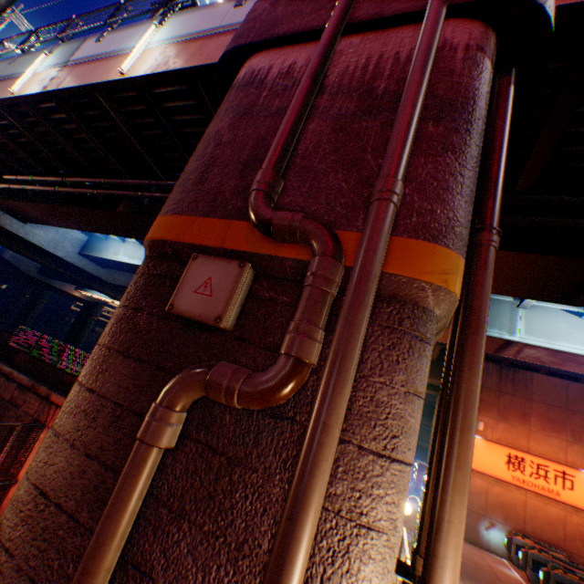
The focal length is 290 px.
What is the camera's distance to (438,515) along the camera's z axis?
6.27 ft

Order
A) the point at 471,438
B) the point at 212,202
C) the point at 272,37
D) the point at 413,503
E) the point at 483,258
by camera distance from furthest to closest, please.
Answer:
1. the point at 413,503
2. the point at 272,37
3. the point at 212,202
4. the point at 483,258
5. the point at 471,438

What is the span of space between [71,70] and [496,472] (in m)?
23.3

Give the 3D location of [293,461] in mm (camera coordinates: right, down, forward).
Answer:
(9, 1094, 1887)

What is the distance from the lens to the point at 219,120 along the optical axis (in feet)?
12.2

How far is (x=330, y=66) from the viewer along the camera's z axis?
3.45m

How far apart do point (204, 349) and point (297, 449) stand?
1.08 meters

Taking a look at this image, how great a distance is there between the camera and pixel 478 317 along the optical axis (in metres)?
2.31

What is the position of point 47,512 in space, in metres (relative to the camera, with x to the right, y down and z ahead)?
(-1.88, 1.70, 2.25)

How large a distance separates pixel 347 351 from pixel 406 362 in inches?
20.5

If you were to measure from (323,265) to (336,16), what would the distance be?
326 cm

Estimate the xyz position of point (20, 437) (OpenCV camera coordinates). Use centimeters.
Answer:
(-1317, 706, 1416)

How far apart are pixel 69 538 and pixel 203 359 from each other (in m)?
1.55

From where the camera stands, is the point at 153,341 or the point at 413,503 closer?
the point at 153,341

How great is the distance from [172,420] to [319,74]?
3.52m

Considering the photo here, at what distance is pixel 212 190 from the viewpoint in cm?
316

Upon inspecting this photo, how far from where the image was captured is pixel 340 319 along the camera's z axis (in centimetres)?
185

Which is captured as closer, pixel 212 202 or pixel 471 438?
pixel 471 438

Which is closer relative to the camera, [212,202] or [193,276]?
[193,276]

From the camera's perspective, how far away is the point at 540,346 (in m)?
9.78

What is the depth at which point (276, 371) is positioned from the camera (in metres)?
1.84

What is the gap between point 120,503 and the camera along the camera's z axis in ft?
5.83

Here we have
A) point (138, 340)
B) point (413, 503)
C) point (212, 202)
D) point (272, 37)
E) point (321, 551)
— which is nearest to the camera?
point (321, 551)
